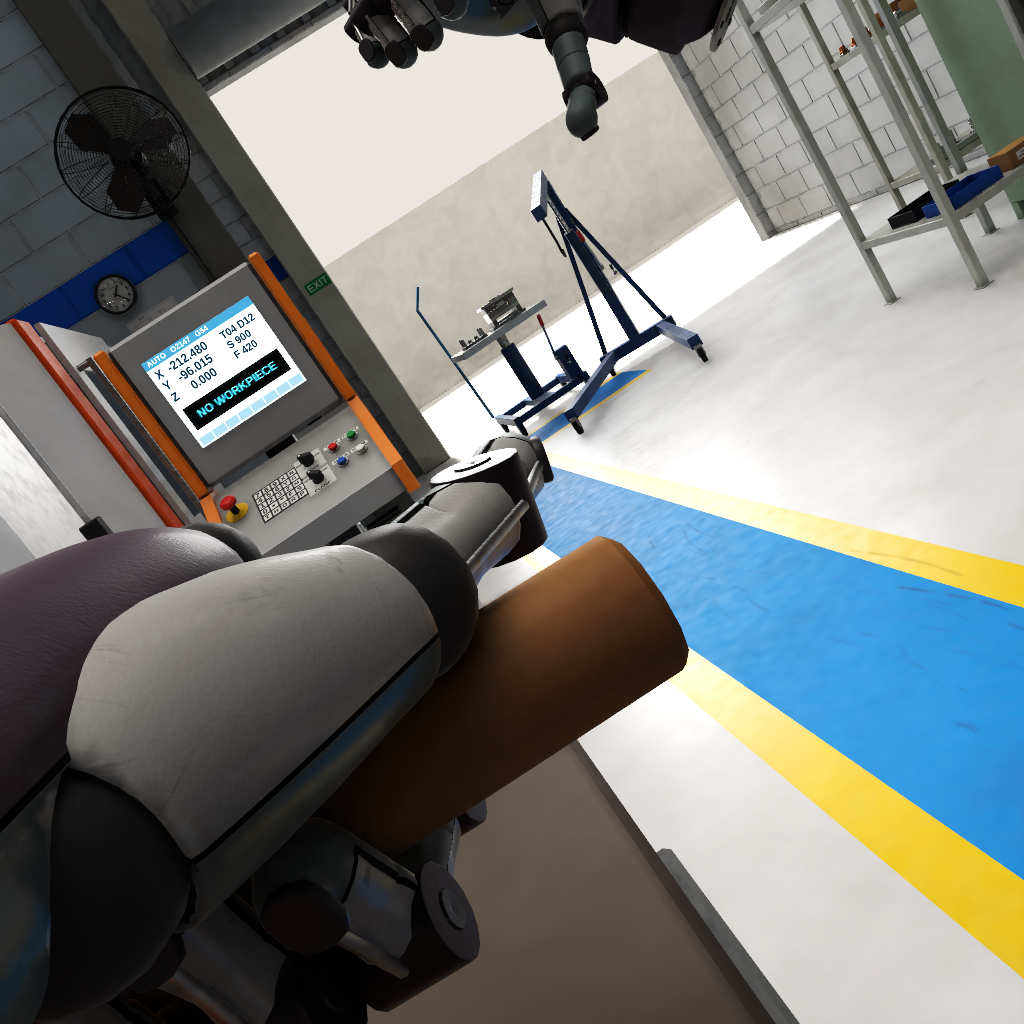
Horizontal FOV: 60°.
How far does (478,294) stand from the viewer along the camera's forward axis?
1615.5 cm

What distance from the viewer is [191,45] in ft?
22.333

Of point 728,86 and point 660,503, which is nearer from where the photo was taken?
point 660,503

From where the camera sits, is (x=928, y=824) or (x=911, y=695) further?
(x=911, y=695)

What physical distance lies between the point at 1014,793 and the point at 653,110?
17.117 meters

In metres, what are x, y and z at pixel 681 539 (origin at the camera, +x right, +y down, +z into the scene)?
(0.548, 0.089, 2.852)

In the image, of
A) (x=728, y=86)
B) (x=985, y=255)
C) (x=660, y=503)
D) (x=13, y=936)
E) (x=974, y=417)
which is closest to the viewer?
(x=13, y=936)

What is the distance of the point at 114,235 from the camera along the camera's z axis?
15.356 ft

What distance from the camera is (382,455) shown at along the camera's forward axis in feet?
6.636

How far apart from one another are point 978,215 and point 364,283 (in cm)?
1302.7

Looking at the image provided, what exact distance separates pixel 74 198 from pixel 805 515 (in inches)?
162.64

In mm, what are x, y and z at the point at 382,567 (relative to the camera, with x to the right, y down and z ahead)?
(-16, 7, 110)

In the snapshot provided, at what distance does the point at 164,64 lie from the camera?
23.012 feet

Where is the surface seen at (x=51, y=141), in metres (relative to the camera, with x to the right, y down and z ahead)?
(-2.385, -1.919, 4.569)

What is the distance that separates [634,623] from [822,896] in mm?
1355

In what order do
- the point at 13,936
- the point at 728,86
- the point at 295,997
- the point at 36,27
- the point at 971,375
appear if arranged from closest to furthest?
the point at 13,936
the point at 295,997
the point at 971,375
the point at 36,27
the point at 728,86

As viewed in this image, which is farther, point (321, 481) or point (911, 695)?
point (321, 481)

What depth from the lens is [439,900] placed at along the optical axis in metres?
0.121

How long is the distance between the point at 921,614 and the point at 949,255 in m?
2.894

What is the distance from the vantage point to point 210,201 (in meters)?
7.335

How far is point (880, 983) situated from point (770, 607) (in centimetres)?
108.3

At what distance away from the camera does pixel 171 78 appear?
7036mm

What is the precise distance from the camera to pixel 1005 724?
1.368 m
